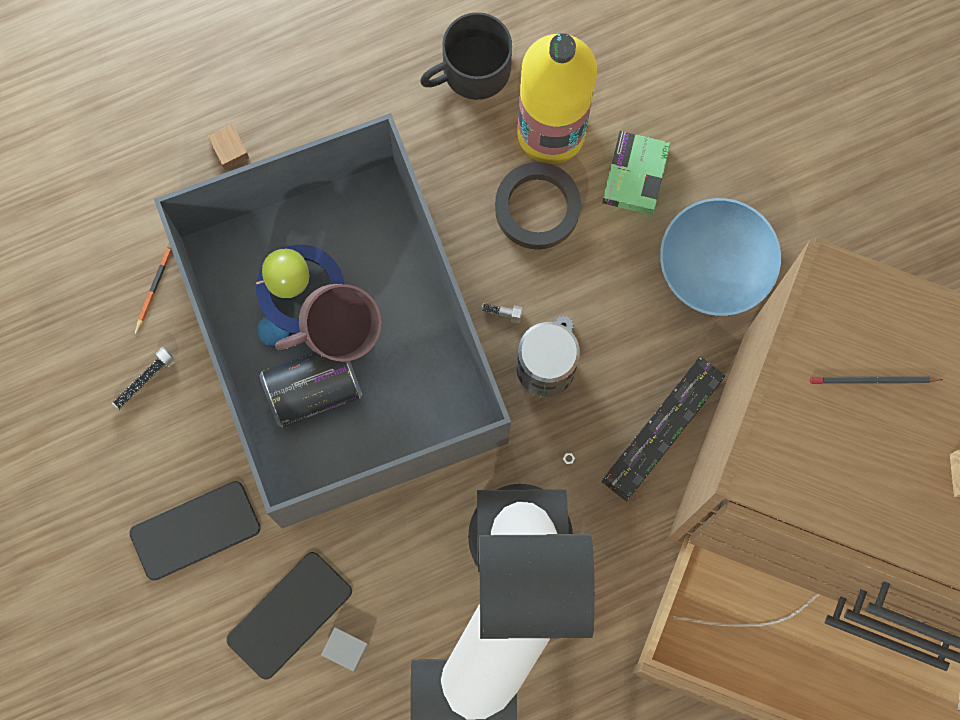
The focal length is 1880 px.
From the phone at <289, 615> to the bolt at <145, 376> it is 35cm.
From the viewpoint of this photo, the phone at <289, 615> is 230cm away.
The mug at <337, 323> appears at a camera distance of 229cm.
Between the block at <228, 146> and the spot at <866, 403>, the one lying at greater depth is the block at <228, 146>.
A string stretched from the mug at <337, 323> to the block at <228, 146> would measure 29cm.
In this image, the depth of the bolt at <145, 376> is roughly 235cm.
